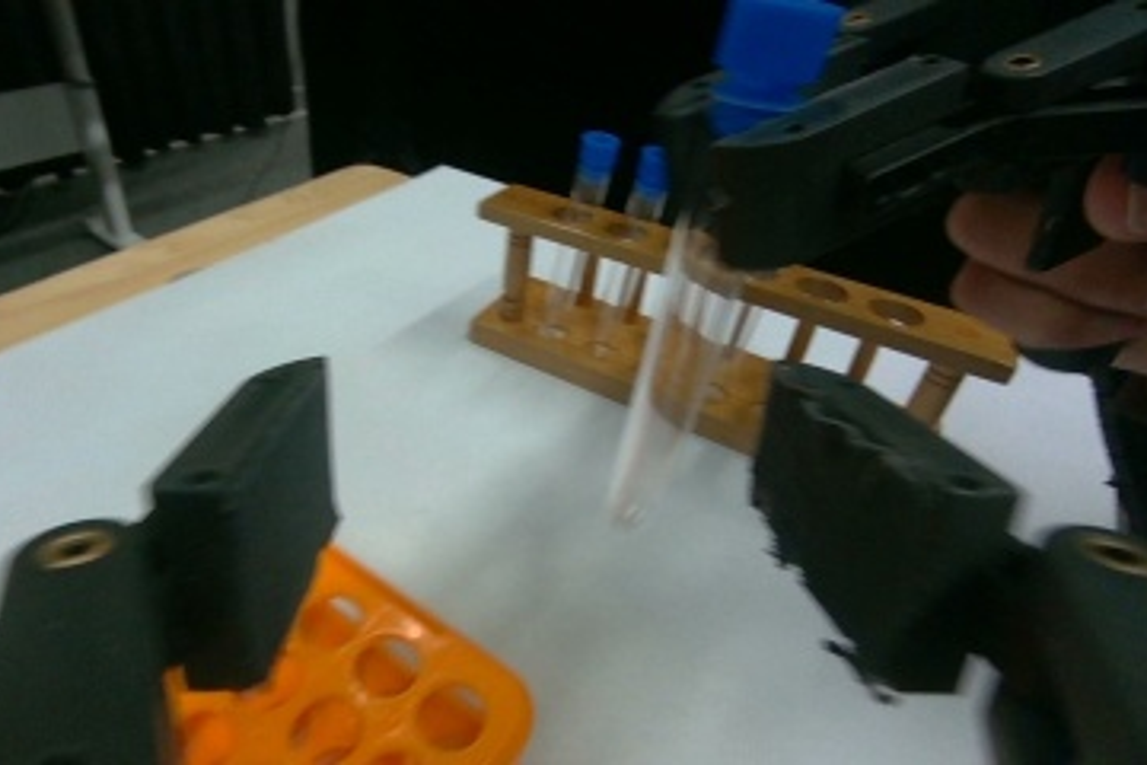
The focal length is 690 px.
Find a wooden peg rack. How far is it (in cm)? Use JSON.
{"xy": [896, 323], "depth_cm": 28.3}
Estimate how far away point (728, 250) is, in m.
0.11
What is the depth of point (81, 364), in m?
0.36
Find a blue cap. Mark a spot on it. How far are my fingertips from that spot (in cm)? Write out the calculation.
Where the fingertips would meet: at (540, 430), depth ~ 11.4 cm
Blue cap: at (779, 33), depth ~ 10.6 cm
Forward = object depth - fingertip depth = 10.6 - 11.4 = -0.8 cm
Right of the fingertips ~ 3.6 cm
Down from the fingertips ~ -6.2 cm
Straight-line distance = sqrt(forward**2 + right**2 + down**2) = sqrt((-0.8)**2 + 3.6**2 + (-6.2)**2) = 7.2 cm
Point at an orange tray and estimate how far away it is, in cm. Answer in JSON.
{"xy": [383, 693], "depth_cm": 18.7}
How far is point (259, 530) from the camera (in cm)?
7.5
